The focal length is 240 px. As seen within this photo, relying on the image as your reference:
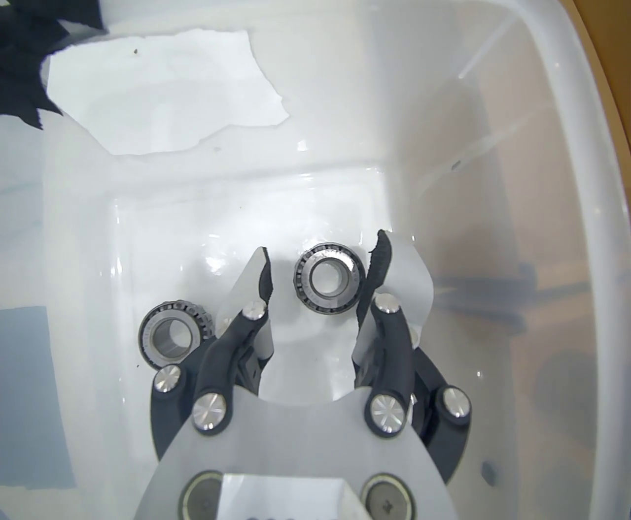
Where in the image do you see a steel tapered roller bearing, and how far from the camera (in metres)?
(330, 281), 0.132 metres

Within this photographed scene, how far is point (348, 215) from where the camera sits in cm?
14.1

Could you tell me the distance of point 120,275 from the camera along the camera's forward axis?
13.7 cm

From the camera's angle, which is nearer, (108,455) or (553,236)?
(553,236)

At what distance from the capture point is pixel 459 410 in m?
0.061

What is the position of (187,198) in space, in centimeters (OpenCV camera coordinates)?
(-7.3, -3.2, 14.1)

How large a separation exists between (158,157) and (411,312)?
13.5cm

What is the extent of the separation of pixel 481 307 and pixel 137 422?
18.9 cm

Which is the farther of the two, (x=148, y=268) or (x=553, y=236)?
(x=148, y=268)

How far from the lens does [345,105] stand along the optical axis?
0.093m

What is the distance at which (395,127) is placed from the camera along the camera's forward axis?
110 millimetres

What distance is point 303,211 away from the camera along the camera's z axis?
0.142 metres

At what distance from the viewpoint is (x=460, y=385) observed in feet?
0.338

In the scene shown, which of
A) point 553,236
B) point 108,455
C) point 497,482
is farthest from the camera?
point 108,455

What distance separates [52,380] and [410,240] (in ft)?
0.752

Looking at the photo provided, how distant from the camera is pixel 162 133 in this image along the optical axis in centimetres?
9.6

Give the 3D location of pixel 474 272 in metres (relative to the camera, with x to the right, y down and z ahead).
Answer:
(0.064, 0.008, 0.088)

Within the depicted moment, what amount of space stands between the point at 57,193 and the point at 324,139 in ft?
0.517
